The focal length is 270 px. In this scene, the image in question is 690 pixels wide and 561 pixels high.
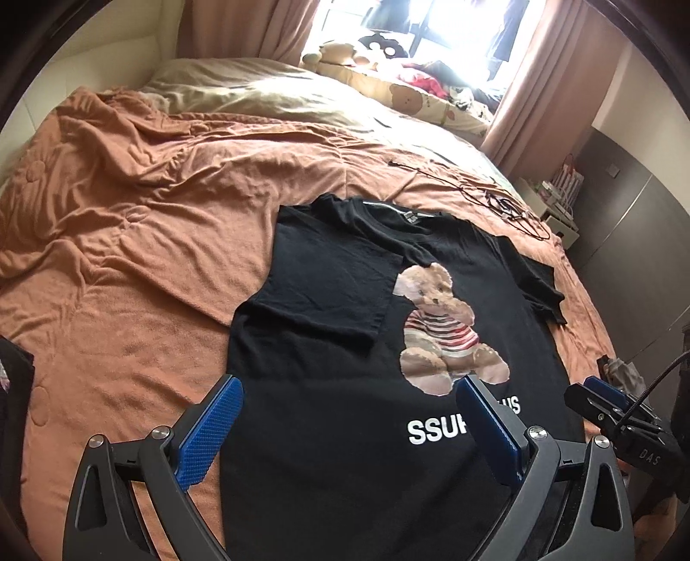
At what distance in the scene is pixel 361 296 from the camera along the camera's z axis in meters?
0.360

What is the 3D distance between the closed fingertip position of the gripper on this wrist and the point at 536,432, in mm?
92

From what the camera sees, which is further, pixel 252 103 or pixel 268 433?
pixel 252 103

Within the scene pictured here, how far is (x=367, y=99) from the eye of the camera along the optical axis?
3.208 feet

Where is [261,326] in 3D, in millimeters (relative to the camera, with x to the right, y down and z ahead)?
(-96, 29, 288)

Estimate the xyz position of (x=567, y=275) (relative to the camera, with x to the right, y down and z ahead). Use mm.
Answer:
(650, -72, 584)

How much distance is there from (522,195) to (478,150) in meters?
0.397

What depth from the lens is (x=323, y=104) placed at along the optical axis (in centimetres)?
69.0

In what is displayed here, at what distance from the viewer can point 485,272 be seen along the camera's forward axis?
481mm

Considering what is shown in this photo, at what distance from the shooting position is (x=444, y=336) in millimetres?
359

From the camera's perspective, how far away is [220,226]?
1.258ft

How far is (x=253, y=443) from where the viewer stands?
0.208m

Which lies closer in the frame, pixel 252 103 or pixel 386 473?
pixel 386 473

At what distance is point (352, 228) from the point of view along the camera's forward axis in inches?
16.88

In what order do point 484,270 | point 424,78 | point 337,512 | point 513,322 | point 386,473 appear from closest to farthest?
1. point 337,512
2. point 386,473
3. point 513,322
4. point 484,270
5. point 424,78

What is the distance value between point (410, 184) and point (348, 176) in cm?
15.8

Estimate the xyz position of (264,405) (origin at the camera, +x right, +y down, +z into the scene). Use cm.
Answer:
(-8.0, 10.2, 23.5)

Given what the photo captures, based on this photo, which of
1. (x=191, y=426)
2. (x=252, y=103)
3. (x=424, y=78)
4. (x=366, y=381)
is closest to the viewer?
(x=191, y=426)

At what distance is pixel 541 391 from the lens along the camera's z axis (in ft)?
1.083

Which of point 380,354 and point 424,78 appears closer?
point 380,354

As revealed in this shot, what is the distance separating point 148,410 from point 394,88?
1.596 m

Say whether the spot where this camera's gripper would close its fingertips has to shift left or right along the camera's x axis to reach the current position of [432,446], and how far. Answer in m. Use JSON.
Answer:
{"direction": "right", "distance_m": 0.093}

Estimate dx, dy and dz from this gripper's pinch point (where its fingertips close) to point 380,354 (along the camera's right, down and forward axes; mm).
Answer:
(40, 31, 181)

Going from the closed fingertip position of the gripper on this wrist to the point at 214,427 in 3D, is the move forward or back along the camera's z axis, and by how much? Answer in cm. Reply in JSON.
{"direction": "back", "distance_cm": 4.9}

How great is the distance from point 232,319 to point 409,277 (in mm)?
269

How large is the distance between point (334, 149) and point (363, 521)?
0.711 metres

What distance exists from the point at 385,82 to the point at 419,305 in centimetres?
135.3
